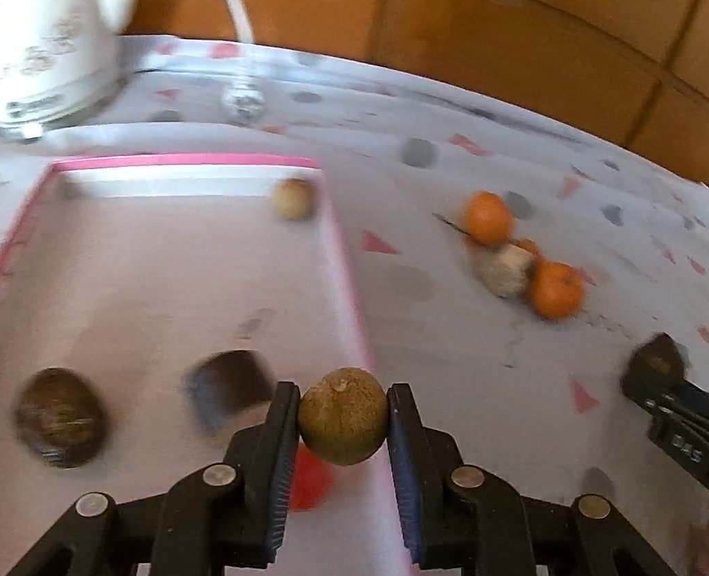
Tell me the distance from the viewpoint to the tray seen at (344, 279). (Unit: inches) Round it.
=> about 8 inches
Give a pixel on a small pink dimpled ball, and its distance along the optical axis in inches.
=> I don't see any small pink dimpled ball in this image.
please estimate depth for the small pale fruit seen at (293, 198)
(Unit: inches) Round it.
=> about 10 inches
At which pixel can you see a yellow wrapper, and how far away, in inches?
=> I don't see any yellow wrapper in this image.
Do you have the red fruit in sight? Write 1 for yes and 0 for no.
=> 1
